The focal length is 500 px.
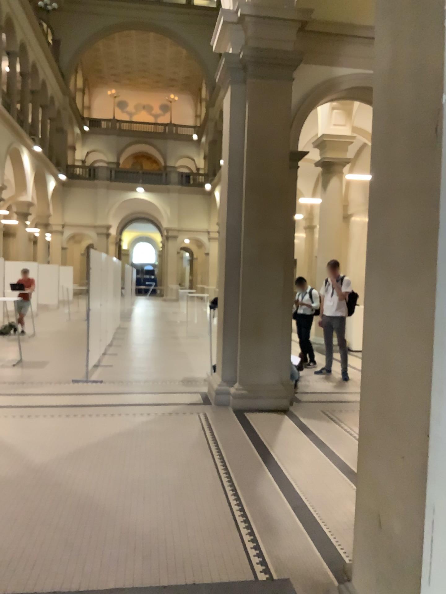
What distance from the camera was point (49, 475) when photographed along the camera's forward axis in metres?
3.77

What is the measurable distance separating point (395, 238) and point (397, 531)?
1027mm

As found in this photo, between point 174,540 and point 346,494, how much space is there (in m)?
1.38

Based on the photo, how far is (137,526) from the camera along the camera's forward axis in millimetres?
3055

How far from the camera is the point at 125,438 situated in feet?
15.4

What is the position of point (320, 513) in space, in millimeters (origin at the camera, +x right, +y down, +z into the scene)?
(652, 1472, 3309)

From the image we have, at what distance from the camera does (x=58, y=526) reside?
9.94 ft

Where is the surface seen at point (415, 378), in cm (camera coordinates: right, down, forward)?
(64, 29, 165)

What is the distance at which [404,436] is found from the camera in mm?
1696

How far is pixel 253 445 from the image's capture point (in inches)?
182

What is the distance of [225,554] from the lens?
2.77m

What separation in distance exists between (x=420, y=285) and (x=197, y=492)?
8.35ft

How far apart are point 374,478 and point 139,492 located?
6.95 feet

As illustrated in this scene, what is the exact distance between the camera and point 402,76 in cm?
179

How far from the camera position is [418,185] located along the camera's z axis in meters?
1.67

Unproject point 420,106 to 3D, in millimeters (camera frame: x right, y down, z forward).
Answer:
(653, -605, 1646)
